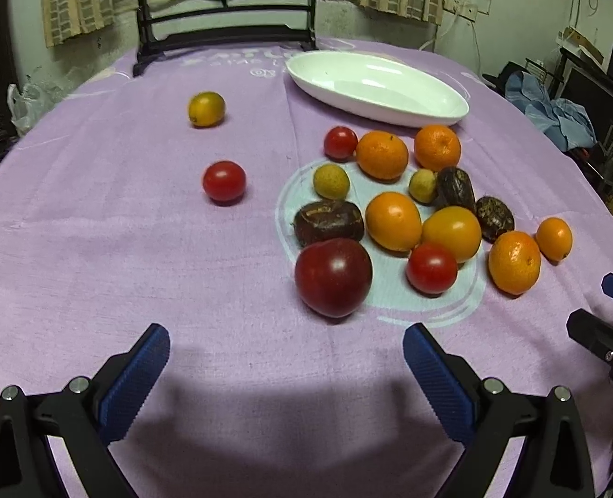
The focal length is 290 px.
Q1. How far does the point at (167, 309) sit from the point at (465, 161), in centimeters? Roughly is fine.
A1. Around 31cm.

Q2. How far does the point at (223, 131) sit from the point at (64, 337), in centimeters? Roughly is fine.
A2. Around 23cm.

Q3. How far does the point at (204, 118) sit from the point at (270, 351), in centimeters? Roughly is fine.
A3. Around 23cm.

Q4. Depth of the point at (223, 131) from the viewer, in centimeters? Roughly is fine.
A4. It's about 26cm away.

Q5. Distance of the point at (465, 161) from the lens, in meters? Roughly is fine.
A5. 0.27m from the camera.

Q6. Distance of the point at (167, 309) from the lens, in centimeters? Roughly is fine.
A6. Depth: 14cm.

